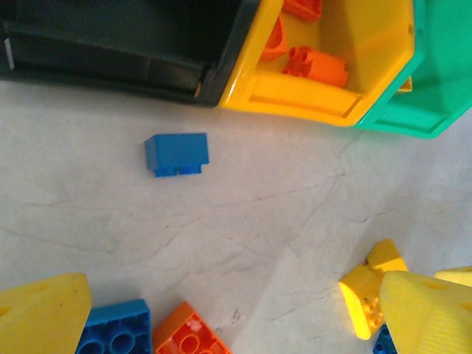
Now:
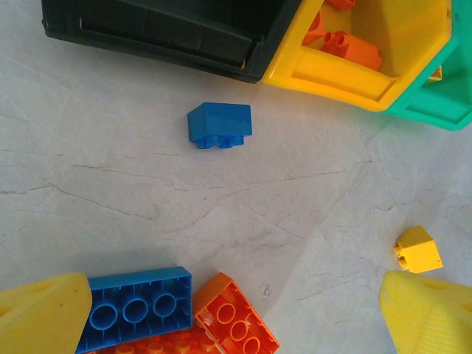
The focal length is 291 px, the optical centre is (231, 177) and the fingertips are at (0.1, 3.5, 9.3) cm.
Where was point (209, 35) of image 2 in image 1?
[158, 66]
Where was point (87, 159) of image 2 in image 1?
[37, 197]
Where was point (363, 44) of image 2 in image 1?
[328, 59]
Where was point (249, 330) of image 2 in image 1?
out of view
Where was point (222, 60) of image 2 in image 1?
[174, 88]
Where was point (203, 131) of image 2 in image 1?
[157, 163]
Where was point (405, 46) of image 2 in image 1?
[370, 60]
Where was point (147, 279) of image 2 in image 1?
[103, 319]
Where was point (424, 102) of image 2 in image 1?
[394, 114]
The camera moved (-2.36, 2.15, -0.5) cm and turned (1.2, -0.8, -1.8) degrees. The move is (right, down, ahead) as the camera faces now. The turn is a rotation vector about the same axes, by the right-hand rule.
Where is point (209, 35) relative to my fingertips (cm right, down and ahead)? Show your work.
Same point in image 1: (158, 66)
Lens distortion: small
With the camera's turn undone = (158, 66) rotated by (-1.2, 0.8, 1.8) degrees = (166, 71)
Shift in x = 166 - 209 = -43 px
Pixels from centre = 166 - 231 = -65 px
Depth = (focal length × move right - pixels from centre × move ahead) / shift = (291 × (-2.36) - (-65) × (-0.5)) / (-43) = (-686.76 - 32.5) / (-43) = -719.26 / (-43) = 16.7 cm
Right of the camera = (x - centre x) × depth / focal length = (209 - 231) × 16.7 / 291 = -1.3 cm
Down from the camera = (y - centre y) × depth / focal length = (35 - 177) × 16.7 / 291 = -8.1 cm
Offset = (right, down, depth) - fingertips = (-1.3, -8.1, 16.7) - (0.1, 3.5, 9.3) = (-1.4, -11.6, 7.4) cm
Between the fingers? no
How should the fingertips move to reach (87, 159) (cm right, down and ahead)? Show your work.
Same point in image 1: (37, 197)
Lens distortion: small
With the camera's turn undone = (37, 197) rotated by (-1.2, 0.8, 1.8) degrees = (42, 197)
Shift in x = 42 - 87 = -45 px
Pixels from centre = 42 - 231 = -189 px
Depth = (focal length × move right - pixels from centre × move ahead) / shift = (291 × (-2.36) - (-189) × (-0.5)) / (-45) = (-686.76 - 94.5) / (-45) = -781.26 / (-45) = 17.4 cm
Right of the camera = (x - centre x) × depth / focal length = (87 - 231) × 17.4 / 291 = -8.6 cm
Down from the camera = (y - centre y) × depth / focal length = (159 - 177) × 17.4 / 291 = -1.1 cm
Offset = (right, down, depth) - fingertips = (-8.6, -1.1, 17.4) - (0.1, 3.5, 9.3) = (-8.7, -4.6, 8.1) cm
Between the fingers? no
